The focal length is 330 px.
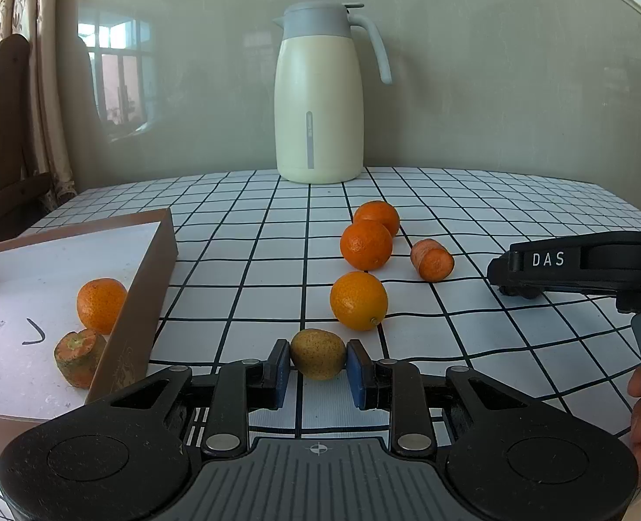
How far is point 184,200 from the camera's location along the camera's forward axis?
428 mm

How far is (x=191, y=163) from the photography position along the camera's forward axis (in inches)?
22.65

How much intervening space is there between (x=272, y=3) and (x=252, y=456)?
62.7 cm

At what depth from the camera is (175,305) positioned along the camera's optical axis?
0.719 ft

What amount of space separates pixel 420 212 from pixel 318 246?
0.142m

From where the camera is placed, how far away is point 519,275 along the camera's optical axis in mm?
146

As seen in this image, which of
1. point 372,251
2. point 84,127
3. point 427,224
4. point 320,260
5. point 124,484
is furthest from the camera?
point 84,127

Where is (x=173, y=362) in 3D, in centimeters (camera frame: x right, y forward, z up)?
(-8.6, 17.0, -5.9)

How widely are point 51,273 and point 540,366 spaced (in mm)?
411

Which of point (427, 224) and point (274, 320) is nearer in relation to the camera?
point (274, 320)

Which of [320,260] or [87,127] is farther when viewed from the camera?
[87,127]

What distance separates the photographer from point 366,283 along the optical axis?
0.188 metres

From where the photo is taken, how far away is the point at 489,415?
6.4 centimetres

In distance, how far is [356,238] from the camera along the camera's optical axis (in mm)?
239

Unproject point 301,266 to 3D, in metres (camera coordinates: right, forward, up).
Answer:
(-0.015, 0.264, -0.005)

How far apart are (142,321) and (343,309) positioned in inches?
4.66

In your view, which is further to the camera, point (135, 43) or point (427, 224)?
point (135, 43)

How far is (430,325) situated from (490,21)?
611mm

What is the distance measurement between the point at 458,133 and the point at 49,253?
2.149 feet

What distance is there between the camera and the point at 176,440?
56 mm

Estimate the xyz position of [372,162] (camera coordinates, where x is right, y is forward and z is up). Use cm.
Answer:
(9.6, 57.7, 18.0)

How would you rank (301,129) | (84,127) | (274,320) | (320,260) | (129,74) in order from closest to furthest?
(274,320)
(320,260)
(301,129)
(129,74)
(84,127)

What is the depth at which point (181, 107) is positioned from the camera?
52.3 cm
